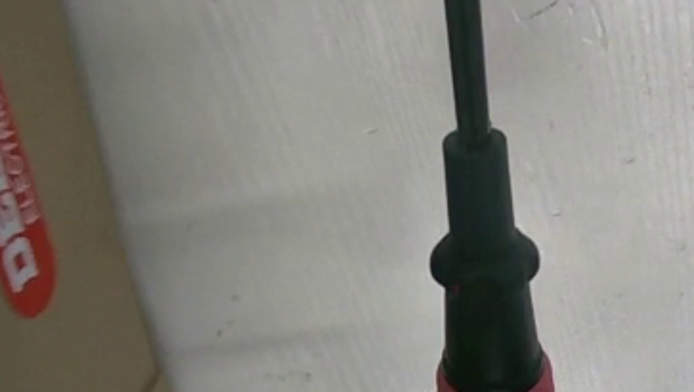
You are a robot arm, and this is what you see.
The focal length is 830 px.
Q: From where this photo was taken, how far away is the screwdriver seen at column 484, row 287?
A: The camera is 12.1 centimetres from the screwdriver seen at column 484, row 287.
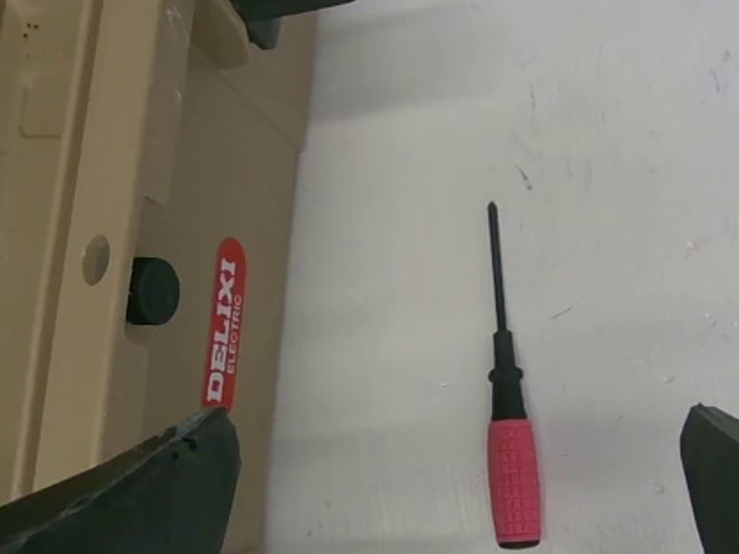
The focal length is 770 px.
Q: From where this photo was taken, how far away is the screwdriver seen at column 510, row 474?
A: The camera is 32.2 centimetres from the screwdriver seen at column 510, row 474.
